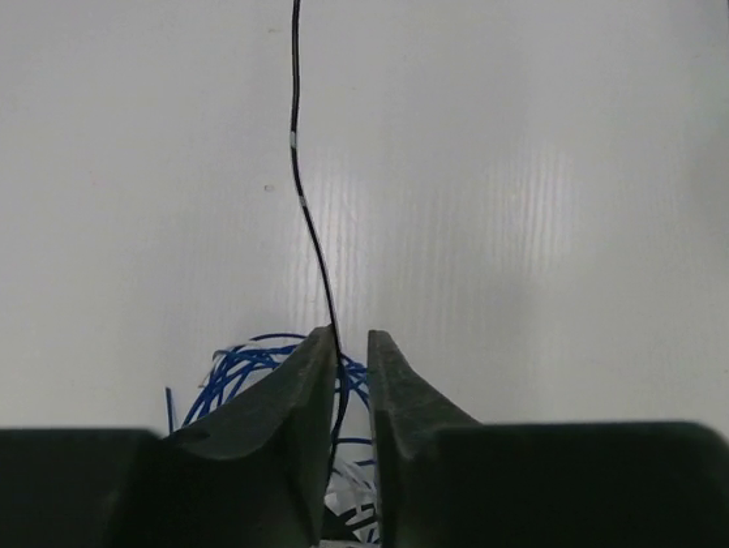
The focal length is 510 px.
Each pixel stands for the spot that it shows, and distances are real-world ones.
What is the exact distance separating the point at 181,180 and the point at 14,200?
0.087m

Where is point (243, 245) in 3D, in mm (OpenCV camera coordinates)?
(-59, -14, 251)

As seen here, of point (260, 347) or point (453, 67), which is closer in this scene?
point (260, 347)

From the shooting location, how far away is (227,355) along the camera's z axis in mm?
239

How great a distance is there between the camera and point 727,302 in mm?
235

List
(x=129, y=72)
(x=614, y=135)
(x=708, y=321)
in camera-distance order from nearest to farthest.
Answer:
(x=708, y=321)
(x=614, y=135)
(x=129, y=72)

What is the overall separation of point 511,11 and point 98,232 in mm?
245

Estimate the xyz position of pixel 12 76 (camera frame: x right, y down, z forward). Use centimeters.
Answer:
(-19.1, -10.7, 27.8)

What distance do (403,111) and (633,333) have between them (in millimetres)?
155

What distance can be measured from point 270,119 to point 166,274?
95 millimetres

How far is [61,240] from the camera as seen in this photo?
10.07 inches

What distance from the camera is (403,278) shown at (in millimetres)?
244

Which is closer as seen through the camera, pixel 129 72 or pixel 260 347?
pixel 260 347

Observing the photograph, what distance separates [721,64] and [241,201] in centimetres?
25.7

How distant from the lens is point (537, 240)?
0.245m

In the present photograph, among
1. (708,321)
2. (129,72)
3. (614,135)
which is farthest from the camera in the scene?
(129,72)

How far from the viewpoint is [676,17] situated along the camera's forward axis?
269 mm

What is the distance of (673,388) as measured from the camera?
8.96 inches

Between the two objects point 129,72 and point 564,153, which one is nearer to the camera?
point 564,153

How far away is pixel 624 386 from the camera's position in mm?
229

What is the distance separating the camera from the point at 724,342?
0.231 metres

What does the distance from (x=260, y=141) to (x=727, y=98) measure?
0.787 ft

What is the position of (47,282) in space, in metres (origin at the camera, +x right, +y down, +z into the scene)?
(-0.156, 0.004, 0.251)
